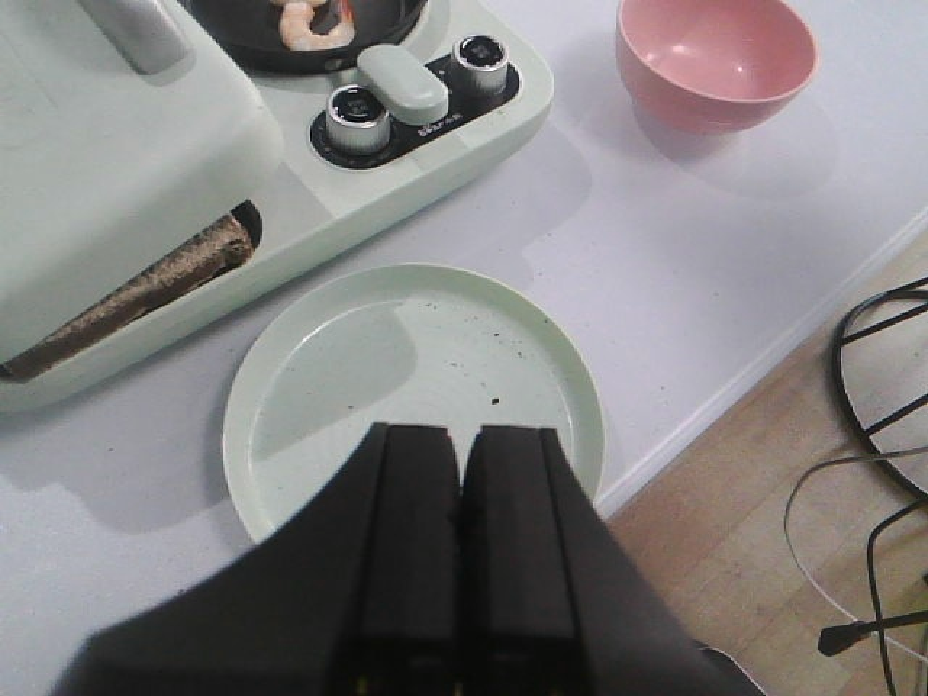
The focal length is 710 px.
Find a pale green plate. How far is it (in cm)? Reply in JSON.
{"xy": [398, 344], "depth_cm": 38.5}
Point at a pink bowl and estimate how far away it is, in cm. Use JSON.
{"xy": [714, 65], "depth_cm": 52.7}
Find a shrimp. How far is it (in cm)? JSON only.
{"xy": [297, 36], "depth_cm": 41.7}
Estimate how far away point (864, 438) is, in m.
1.291
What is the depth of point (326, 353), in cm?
37.7
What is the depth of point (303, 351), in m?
0.376
